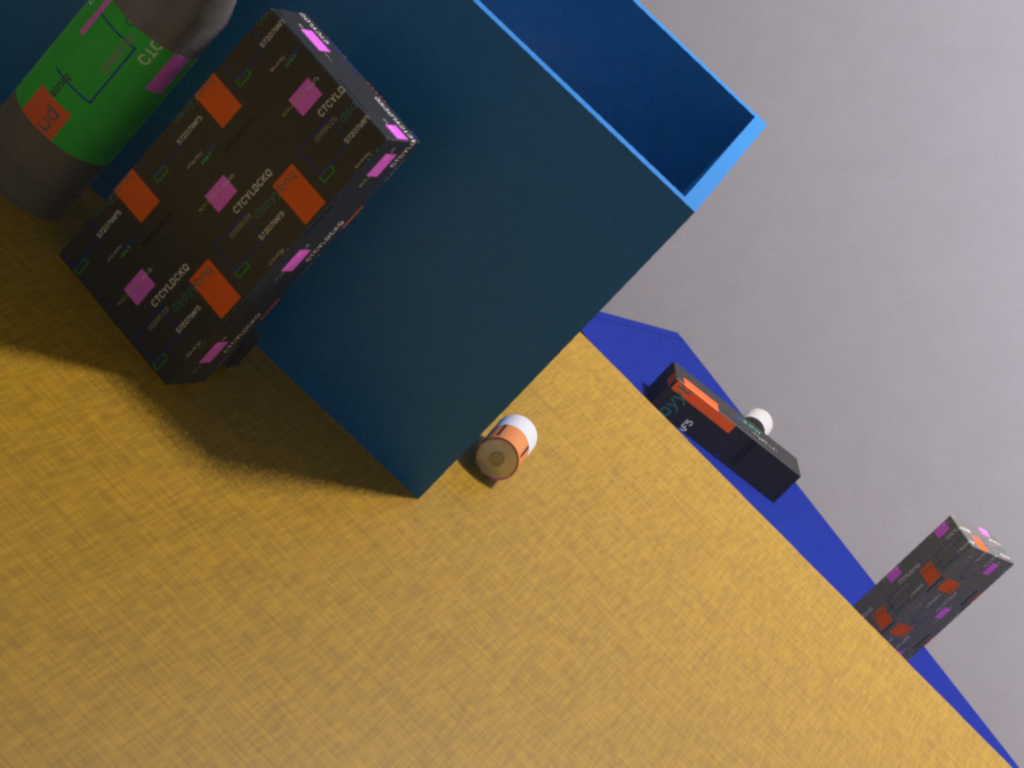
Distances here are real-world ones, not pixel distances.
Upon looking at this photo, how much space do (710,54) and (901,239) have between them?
0.512 metres

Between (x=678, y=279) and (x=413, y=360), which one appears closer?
(x=413, y=360)

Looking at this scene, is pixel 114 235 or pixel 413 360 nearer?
pixel 114 235

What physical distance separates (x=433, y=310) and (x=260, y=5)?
0.183m

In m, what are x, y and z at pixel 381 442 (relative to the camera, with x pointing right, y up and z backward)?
(-0.070, -0.031, -1.358)

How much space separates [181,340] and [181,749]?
28.2 cm

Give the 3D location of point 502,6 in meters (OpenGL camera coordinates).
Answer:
(-0.006, 0.236, -1.581)

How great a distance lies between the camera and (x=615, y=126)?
62.37 inches

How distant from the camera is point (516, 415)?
1486 mm

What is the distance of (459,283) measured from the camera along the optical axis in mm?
1326

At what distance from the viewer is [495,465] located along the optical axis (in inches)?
56.87

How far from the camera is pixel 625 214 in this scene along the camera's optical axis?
4.255ft

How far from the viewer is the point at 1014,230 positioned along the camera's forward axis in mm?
4093

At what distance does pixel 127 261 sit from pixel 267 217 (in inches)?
3.25

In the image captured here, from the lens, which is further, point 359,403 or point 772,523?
point 772,523

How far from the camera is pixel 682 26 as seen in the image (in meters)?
4.478

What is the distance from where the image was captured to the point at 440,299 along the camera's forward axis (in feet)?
4.365

